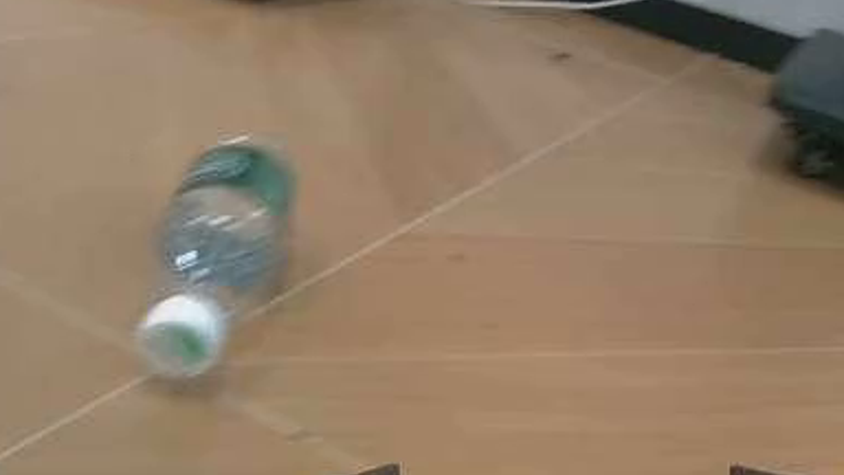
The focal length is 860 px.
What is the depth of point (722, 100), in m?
1.032
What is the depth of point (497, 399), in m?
0.429
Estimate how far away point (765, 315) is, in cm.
56.9
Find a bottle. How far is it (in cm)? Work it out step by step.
Pixel: (229, 210)
Edge pixels: (162, 246), (279, 274)
Span in the image = √((279 - 162)² + (274 - 246)²) = 120 px
Actual span ≈ 5.9 cm
Depth = focal length · actual span / span in the image = 860 · 5.9 / 120 = 42.3 cm
